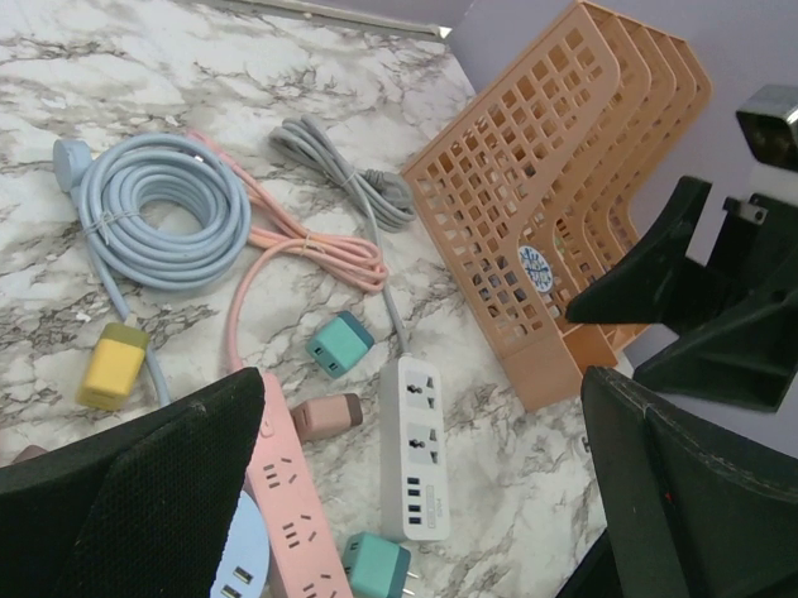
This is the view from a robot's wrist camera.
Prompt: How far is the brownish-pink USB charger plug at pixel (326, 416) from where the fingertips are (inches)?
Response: 11.3 inches away.

